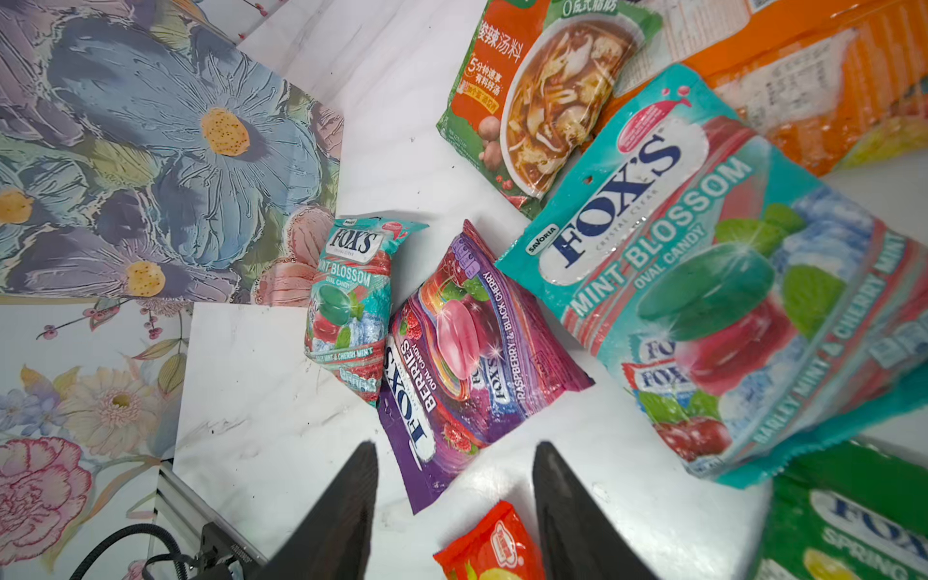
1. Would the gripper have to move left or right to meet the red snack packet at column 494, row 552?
right
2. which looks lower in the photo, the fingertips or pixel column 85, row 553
pixel column 85, row 553
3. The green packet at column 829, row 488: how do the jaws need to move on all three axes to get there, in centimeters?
right by 15.7 cm, down by 4.7 cm, forward by 1.9 cm
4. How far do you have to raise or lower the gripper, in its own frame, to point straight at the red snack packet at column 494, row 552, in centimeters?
down by 14.9 cm
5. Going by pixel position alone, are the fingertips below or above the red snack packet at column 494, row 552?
above
